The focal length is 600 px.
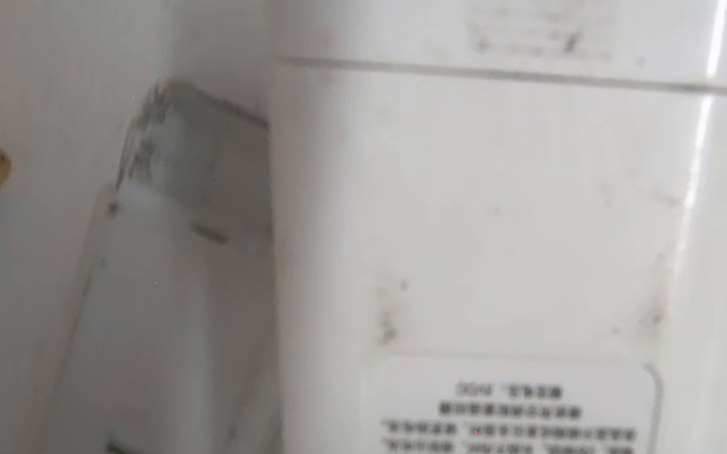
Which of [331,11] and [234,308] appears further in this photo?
[234,308]

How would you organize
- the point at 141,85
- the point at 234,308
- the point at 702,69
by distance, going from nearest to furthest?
the point at 702,69, the point at 234,308, the point at 141,85

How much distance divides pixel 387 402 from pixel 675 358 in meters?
0.03

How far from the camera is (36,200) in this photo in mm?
175

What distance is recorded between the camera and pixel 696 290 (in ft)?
0.20

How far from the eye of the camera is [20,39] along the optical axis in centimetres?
17.3

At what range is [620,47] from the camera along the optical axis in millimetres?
59

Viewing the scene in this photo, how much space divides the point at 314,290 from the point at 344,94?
0.77 inches

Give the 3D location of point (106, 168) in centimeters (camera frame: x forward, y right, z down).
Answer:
(17.0, -6.2, -1.3)

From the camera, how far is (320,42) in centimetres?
6.5

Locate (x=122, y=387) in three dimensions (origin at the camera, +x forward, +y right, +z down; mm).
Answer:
(153, -55, 36)

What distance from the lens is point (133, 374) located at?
5.98 inches

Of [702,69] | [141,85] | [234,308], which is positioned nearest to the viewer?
[702,69]

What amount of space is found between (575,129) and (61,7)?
0.15 meters

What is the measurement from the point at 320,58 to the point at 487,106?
1.8 cm

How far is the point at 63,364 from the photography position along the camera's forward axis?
0.514 feet

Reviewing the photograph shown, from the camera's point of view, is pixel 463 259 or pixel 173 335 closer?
pixel 463 259

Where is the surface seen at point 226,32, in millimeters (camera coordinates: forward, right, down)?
(160, -31, -43)

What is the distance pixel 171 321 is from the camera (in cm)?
14.9

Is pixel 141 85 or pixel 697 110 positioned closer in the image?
pixel 697 110

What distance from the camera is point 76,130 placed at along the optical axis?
17.1cm

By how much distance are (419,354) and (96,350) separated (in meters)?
0.11

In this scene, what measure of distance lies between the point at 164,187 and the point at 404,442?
104 mm
